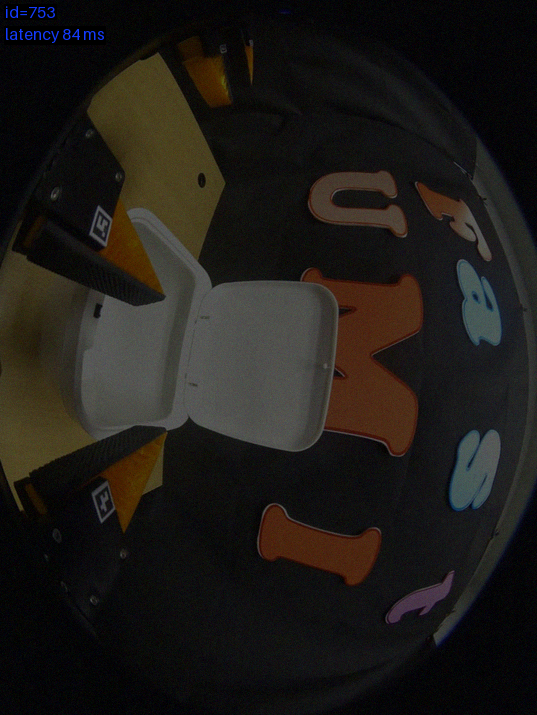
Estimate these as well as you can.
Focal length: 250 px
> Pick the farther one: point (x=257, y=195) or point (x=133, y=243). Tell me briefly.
Point (x=257, y=195).
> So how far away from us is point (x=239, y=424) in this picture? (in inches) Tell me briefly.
10.6 inches.
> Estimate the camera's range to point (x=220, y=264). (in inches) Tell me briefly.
Close to 24.4 inches.
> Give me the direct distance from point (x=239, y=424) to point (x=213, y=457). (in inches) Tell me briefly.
Approximately 12.2 inches.
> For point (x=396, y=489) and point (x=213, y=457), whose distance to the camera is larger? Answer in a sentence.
Point (x=213, y=457), it's more distant.
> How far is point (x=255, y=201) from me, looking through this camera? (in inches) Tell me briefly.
Close to 25.0 inches.
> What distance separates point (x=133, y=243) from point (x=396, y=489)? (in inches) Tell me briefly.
Approximately 20.6 inches.
